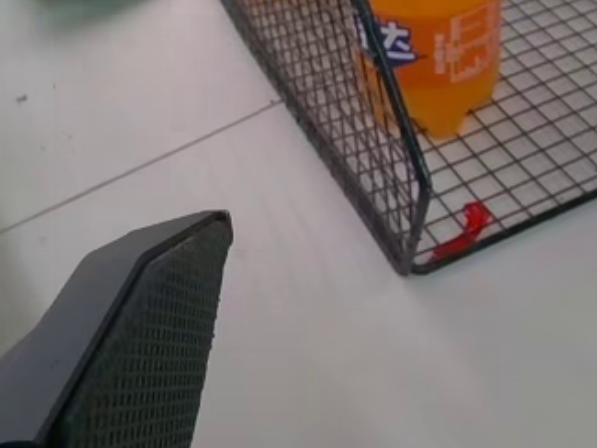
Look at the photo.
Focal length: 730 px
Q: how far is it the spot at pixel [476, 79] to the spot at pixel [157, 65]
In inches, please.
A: 6.6
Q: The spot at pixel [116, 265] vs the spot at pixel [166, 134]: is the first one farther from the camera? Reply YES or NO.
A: NO
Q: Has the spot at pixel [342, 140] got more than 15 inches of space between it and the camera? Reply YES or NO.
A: NO
